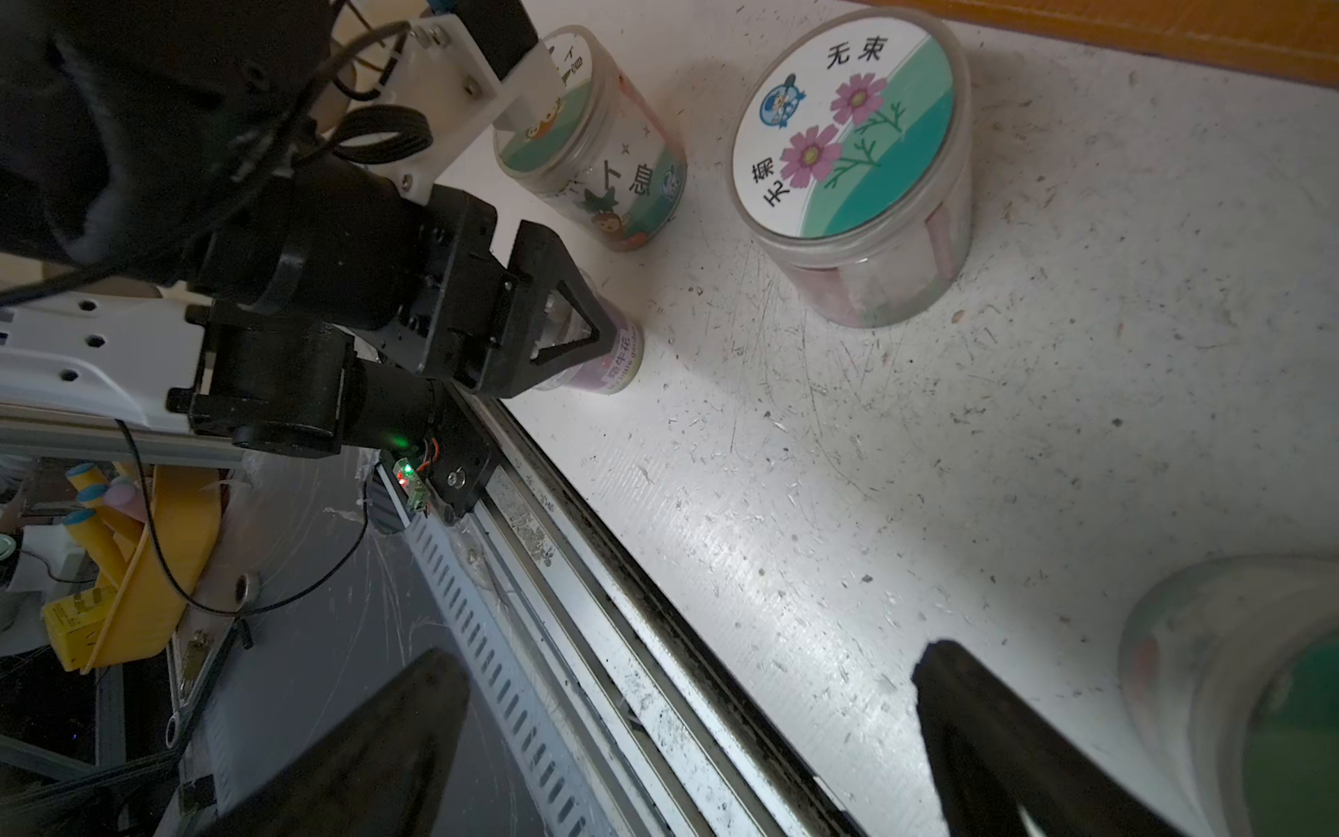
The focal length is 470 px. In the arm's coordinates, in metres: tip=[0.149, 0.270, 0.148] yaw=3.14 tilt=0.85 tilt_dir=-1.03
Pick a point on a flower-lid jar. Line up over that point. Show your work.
Flower-lid jar: at (855, 167)
Spot straight below the gripper: (841, 597)
Offset right in the image ~ 0.035 m
Offset up in the image ~ 0.137 m
Image right, in the arm's axes = (cos(yaw), sin(yaw)) = (cos(3.14), sin(3.14)) = (-1.000, 0.002)
Image up, in the arm's axes = (-sin(yaw), cos(yaw)) = (-0.002, -1.000)
Move = offset right * image right + offset up * image up = 0.035 * (-1.000, 0.002) + 0.137 * (-0.002, -1.000) = (-0.035, -0.137) m
Goal = tip + move = (0.149, 0.270) + (-0.035, -0.137) = (0.114, 0.133) m
Length of the move = sqrt((-0.035)**2 + (-0.137)**2) = 0.141 m
Already lined up (within 0.02 m)? 0.141 >= 0.02, so no
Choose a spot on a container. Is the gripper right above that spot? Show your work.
Container: at (611, 356)
Spot straight below the gripper: (841, 597)
Offset right in the image ~ -0.112 m
Offset up in the image ~ 0.119 m
Image right, in the arm's axes = (cos(yaw), sin(yaw)) = (cos(3.14), sin(3.14)) = (-1.000, 0.002)
Image up, in the arm's axes = (-sin(yaw), cos(yaw)) = (-0.002, -1.000)
Move = offset right * image right + offset up * image up = -0.112 * (-1.000, 0.002) + 0.119 * (-0.002, -1.000) = (0.112, -0.119) m
Goal = tip + move = (0.149, 0.270) + (0.112, -0.119) = (0.261, 0.151) m
Length of the move = sqrt(0.112**2 + (-0.119)**2) = 0.163 m
Lined up (within 0.02 m)? 0.163 >= 0.02, so no
